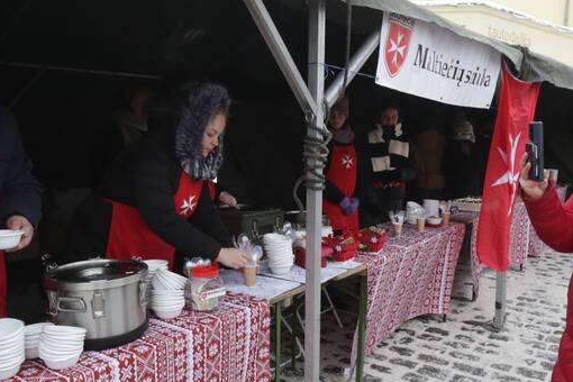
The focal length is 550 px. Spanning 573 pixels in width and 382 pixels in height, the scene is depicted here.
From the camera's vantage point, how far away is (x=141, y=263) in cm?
248

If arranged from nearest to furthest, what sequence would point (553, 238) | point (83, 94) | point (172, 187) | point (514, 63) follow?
point (553, 238) → point (172, 187) → point (514, 63) → point (83, 94)

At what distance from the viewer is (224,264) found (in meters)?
3.26

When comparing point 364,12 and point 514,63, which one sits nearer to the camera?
point 364,12

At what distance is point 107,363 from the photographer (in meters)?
2.07

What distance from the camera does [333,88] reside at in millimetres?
3027

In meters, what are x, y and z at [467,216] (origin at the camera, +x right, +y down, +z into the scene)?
(2.03, 0.29, 6.14)

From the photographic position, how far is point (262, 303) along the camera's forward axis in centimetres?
290

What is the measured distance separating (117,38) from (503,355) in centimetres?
433

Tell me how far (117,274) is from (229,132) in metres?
4.69

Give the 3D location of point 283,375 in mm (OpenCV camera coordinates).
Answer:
(-23, 1452, 4241)

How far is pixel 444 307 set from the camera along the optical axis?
557 centimetres

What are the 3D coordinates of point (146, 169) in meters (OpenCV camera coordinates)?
(-0.75, -0.11, 2.95)

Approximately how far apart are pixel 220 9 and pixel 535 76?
2.70 m

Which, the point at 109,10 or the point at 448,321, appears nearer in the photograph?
the point at 109,10

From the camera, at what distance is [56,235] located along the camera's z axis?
5.40m

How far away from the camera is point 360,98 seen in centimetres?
694

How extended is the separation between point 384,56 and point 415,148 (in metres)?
4.37

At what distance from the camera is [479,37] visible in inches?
162

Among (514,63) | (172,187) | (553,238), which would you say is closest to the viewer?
(553,238)

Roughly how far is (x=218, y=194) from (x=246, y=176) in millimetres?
1109

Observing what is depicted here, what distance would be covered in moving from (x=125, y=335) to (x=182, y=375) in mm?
358

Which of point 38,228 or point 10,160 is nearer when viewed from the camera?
point 10,160
